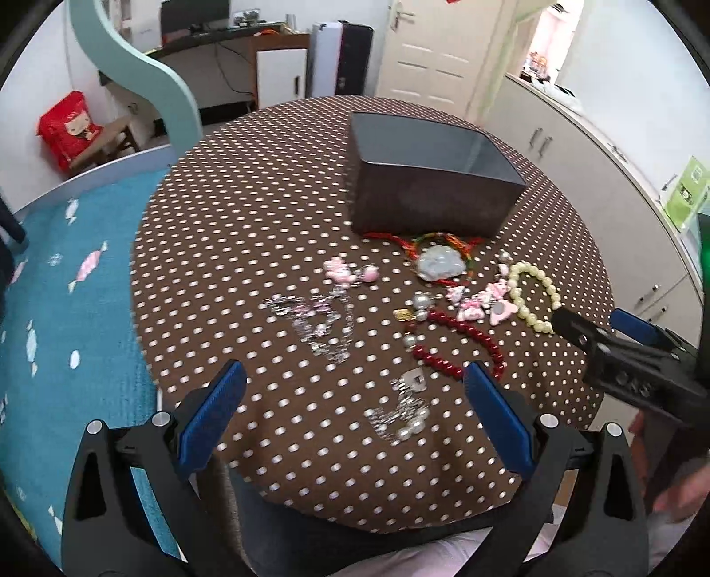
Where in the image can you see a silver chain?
[317,322]

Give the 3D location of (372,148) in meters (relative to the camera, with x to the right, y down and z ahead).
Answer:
(0.017, -0.137, 0.247)

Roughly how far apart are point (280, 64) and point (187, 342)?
5.112 ft

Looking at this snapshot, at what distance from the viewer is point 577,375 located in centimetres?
17.1

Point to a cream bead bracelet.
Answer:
(535, 295)

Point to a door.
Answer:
(444, 49)

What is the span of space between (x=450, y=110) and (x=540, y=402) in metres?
2.49

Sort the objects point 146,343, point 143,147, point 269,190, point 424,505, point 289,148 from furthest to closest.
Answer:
point 143,147 > point 289,148 > point 269,190 > point 146,343 > point 424,505

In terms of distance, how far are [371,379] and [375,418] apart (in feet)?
0.08

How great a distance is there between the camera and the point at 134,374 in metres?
0.36

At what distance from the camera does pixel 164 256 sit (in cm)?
18.4

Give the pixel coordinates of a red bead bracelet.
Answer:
[459,344]

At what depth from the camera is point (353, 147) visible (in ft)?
0.62

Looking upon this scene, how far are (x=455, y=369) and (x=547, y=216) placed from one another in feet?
0.88

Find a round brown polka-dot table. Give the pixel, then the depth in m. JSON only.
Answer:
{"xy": [249, 213], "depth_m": 0.219}

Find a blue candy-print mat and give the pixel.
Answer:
(58, 311)

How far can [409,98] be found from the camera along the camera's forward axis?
5.945ft

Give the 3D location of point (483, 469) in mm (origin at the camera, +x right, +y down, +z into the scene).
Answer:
(81, 116, 130)

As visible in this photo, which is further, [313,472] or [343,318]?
[343,318]

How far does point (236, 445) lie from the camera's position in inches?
4.93

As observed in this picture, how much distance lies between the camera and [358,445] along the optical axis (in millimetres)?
136

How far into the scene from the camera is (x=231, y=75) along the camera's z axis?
1.44 metres

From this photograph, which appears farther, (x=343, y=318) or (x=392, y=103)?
(x=392, y=103)
